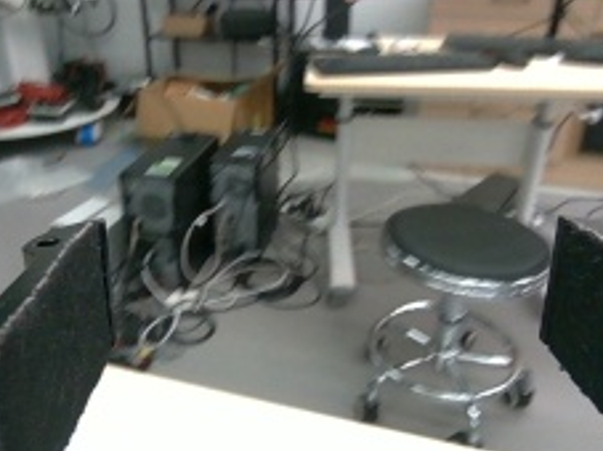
Prompt: If I'm looking through this camera, how far away is the point at column 78, row 86? A rough figure will do. Spell it out.
Response: three hundred eleven centimetres

Prompt: If I'm looking through this camera, how far away is the point at column 272, row 75? A rough figure will do. Spell it out.
Response: two hundred eighty-five centimetres

Prompt: If I'm looking through this camera, how far away is the point at column 535, row 194? A rough figure will do. Spell it out.
Response: one hundred eighty-five centimetres

Prompt: If I'm looking through this camera, how far away is the point at column 471, row 133? A rough figure will do. Spell it out.
Response: one hundred eighty-five centimetres

Prompt: If I'm looking through this camera, how far away is the point at column 285, row 271? A rough figure will do. Spell it out.
Response: one hundred eighty-two centimetres

Prompt: If I'm looking through this camera, how far away is the point at column 144, row 163? A rough figure will do. Spell it out.
Response: one hundred sixty-seven centimetres

